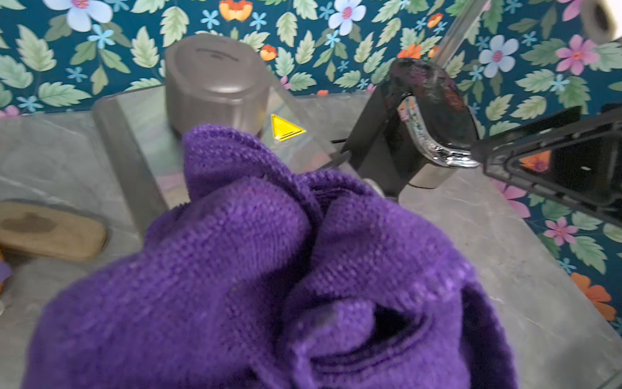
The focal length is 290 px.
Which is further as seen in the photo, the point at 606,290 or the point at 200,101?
the point at 606,290

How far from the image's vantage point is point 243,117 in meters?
0.203

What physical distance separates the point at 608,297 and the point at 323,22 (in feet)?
2.642

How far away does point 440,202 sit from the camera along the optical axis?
0.660 m

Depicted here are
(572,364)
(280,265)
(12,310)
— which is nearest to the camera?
(280,265)

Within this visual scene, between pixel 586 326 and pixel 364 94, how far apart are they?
0.657m

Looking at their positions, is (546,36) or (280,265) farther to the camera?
(546,36)

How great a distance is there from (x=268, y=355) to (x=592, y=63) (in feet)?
2.772

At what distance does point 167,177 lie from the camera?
188mm

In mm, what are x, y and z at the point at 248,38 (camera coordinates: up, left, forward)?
(298, 129, 585)

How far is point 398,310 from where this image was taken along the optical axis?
0.068 meters

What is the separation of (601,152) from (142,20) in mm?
605

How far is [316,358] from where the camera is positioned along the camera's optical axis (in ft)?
0.219

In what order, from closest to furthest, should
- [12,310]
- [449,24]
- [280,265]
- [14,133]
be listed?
[280,265] < [12,310] < [14,133] < [449,24]

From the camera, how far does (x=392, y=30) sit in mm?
730

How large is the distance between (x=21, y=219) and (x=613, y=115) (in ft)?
1.939

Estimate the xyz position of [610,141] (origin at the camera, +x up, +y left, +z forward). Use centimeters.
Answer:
(2.9, -17.3, 18.2)

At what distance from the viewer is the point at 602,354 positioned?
560 mm

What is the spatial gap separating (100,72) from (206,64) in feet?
1.552

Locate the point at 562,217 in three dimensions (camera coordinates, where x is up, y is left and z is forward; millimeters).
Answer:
(-49, -558, 694)

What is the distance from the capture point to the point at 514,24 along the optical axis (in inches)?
28.33

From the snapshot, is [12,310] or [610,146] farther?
[12,310]

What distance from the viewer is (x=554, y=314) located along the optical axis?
57.8cm
